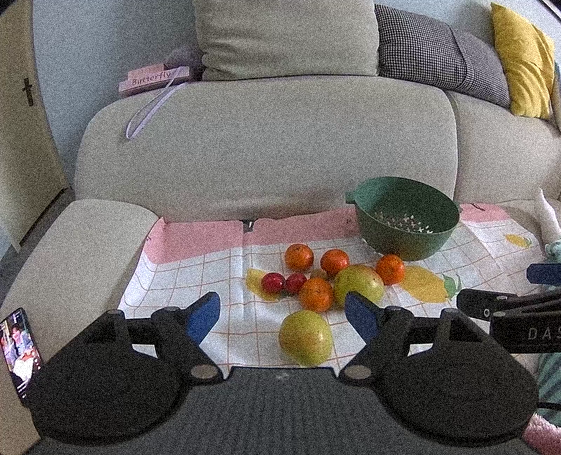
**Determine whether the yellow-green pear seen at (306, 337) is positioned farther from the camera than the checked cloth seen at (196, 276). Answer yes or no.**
no

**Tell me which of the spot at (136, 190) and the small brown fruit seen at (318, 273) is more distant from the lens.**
the spot at (136, 190)

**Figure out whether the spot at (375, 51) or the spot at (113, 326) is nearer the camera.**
the spot at (113, 326)

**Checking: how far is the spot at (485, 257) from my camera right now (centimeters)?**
38.7 cm

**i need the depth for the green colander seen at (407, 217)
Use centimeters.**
50.8 cm

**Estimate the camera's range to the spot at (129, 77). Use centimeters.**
50.0 cm

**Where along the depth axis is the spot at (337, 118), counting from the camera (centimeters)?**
50.9 cm

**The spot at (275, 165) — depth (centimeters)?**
52.8 cm

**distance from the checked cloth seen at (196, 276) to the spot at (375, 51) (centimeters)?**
64.7 cm

